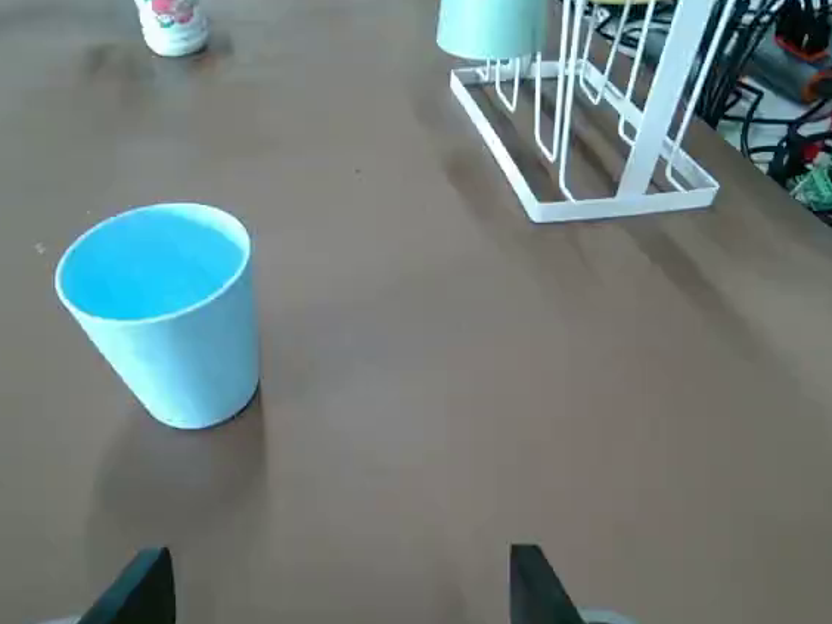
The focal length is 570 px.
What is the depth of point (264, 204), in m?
0.400
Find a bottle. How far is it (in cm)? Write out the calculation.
Location: (174, 25)
Opposite edges: (142, 25), (207, 25)
Size in the image = 207 - 142 = 65 px
Physical size: about 6.4 cm
Distance = focal length * physical size / size in the image = 570 * 6.4 / 65 = 56.1 cm
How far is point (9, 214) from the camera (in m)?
0.395
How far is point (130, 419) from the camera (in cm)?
27.5
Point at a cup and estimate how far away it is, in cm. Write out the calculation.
Location: (155, 283)
Opposite edges: (148, 206), (165, 424)
Size in the image = sqrt((165 - 148)^2 + (424 - 206)^2) = 219 px
Physical size: about 9.8 cm
Distance = focal length * physical size / size in the image = 570 * 9.8 / 219 = 25.5 cm
